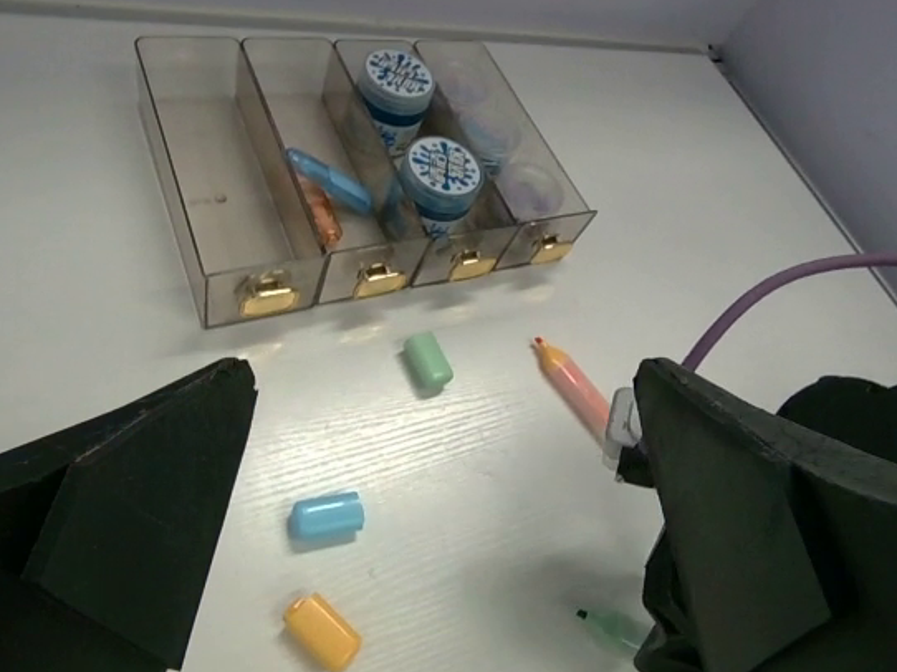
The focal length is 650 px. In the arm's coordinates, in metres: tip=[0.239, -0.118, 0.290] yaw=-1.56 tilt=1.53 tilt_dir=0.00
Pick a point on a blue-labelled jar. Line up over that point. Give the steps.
Blue-labelled jar: pixel (439, 174)
Going straight down, the gripper lands at: (294, 607)
Gap right in the picture ≈ 0.055 m
Gap up in the picture ≈ 0.296 m
Picture right, in the arm's axes = (cos(yaw), sin(yaw)) = (cos(-1.56), sin(-1.56)) = (0.011, -1.000)
Picture up, in the arm's axes = (-sin(yaw), cos(yaw)) = (1.000, 0.011)
Move = gap right × picture right + gap up × picture up = 0.055 × (0.011, -1.000) + 0.296 × (1.000, 0.011) = (0.297, -0.052) m
Goal = tip + move = (0.239, -0.118) + (0.297, -0.052) = (0.536, -0.170) m
Distance to move = √(0.297² + (-0.052)²) = 0.302 m
Lined up before moving (within 0.02 m)? 0.302 ≥ 0.02, so no
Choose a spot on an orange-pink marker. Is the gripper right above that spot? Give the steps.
Orange-pink marker: pixel (565, 373)
Going straight down, the gripper lands at: (294, 607)
Gap right in the picture ≈ 0.183 m
Gap up in the picture ≈ 0.182 m
Picture right, in the arm's axes = (cos(yaw), sin(yaw)) = (cos(-1.56), sin(-1.56)) = (0.011, -1.000)
Picture up, in the arm's axes = (-sin(yaw), cos(yaw)) = (1.000, 0.011)
Move = gap right × picture right + gap up × picture up = 0.183 × (0.011, -1.000) + 0.182 × (1.000, 0.011) = (0.184, -0.181) m
Goal = tip + move = (0.239, -0.118) + (0.184, -0.181) = (0.423, -0.299) m
Distance to move = √(0.184² + (-0.181)²) = 0.258 m
Lined up (within 0.02 m)? 0.258 ≥ 0.02, so no
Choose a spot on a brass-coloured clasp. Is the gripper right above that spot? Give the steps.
Brass-coloured clasp: pixel (376, 280)
Going straight down, the gripper lands at: (294, 607)
Gap right in the picture ≈ 0.021 m
Gap up in the picture ≈ 0.210 m
Picture right, in the arm's axes = (cos(yaw), sin(yaw)) = (cos(-1.56), sin(-1.56)) = (0.011, -1.000)
Picture up, in the arm's axes = (-sin(yaw), cos(yaw)) = (1.000, 0.011)
Move = gap right × picture right + gap up × picture up = 0.021 × (0.011, -1.000) + 0.210 × (1.000, 0.011) = (0.210, -0.019) m
Goal = tip + move = (0.239, -0.118) + (0.210, -0.019) = (0.449, -0.137) m
Distance to move = √(0.210² + (-0.019)²) = 0.211 m
Lined up (within 0.02 m)? 0.211 ≥ 0.02, so no
